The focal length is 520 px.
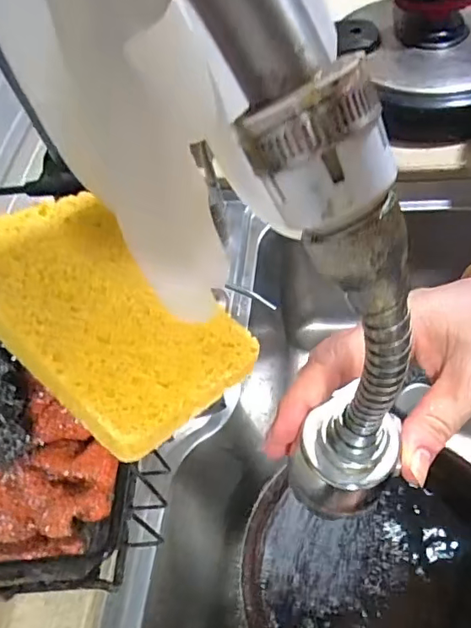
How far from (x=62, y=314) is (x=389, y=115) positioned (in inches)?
19.28

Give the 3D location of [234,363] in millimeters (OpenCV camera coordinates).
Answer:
(1, 20, 206)

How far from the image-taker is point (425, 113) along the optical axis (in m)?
0.571

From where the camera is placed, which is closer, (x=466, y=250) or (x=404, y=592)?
(x=404, y=592)

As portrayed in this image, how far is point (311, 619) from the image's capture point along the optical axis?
0.414m

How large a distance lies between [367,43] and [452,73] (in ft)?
0.342

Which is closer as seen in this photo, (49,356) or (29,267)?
(49,356)

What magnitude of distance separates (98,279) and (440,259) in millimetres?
493

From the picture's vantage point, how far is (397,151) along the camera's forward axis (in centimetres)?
58.3

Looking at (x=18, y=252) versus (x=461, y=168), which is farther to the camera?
(x=461, y=168)

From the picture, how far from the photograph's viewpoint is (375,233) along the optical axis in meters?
0.119

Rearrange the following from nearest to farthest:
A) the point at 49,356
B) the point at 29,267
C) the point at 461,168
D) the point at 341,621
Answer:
the point at 49,356, the point at 29,267, the point at 341,621, the point at 461,168

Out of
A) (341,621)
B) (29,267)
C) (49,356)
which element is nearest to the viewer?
(49,356)

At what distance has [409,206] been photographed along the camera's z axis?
578mm

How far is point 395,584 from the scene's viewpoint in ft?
1.361

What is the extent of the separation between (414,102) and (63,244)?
477 millimetres

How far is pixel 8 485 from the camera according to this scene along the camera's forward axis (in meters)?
0.207

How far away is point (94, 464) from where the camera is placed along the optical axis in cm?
19.7

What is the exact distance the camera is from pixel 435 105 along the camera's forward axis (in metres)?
0.567

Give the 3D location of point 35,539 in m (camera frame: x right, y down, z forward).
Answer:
(-0.071, 0.083, 0.195)

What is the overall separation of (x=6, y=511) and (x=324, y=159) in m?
0.171

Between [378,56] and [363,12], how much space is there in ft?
0.390

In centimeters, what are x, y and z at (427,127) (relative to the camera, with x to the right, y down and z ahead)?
(21.3, -20.1, 57.4)
